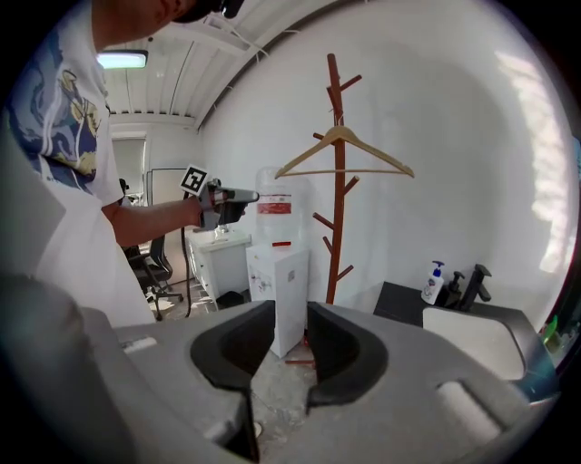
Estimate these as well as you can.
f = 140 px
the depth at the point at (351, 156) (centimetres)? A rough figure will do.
about 59 cm
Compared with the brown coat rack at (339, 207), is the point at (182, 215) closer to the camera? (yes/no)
yes
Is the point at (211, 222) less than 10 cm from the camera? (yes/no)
no
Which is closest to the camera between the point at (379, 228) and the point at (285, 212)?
the point at (379, 228)
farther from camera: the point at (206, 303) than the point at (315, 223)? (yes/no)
yes
